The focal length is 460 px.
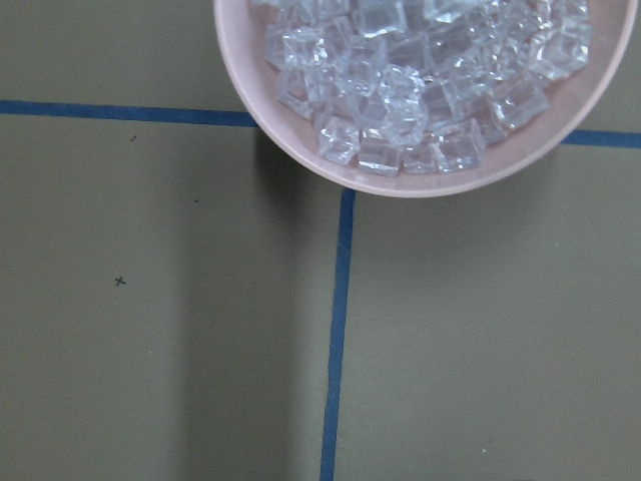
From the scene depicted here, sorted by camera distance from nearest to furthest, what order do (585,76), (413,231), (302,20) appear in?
1. (585,76)
2. (302,20)
3. (413,231)

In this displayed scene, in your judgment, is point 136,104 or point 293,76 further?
point 136,104

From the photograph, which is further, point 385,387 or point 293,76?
point 385,387

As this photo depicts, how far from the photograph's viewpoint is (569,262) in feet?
1.06

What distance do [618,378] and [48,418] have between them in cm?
43.1

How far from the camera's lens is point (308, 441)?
350mm

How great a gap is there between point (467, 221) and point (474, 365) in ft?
0.34

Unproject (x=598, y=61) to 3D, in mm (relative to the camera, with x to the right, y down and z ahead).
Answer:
(140, -90, 233)

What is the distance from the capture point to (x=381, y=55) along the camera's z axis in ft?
0.85

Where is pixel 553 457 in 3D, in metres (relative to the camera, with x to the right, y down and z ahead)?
(0.169, 0.159, 0.337)

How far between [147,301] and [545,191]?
29.9cm

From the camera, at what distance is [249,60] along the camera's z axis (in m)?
0.26

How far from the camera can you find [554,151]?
318 mm

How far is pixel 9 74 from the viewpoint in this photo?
0.34 metres

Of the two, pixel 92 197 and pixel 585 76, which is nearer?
pixel 585 76

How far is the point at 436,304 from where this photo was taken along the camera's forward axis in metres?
0.33

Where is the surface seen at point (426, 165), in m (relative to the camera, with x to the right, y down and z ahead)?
(0.061, -0.043, 0.272)

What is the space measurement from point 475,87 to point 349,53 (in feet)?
0.24

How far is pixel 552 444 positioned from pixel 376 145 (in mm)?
254

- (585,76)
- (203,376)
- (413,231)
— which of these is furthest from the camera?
(203,376)

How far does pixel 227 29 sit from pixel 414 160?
124 millimetres

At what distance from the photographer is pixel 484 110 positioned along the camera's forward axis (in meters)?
0.27

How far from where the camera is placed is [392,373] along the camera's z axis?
13.40 inches
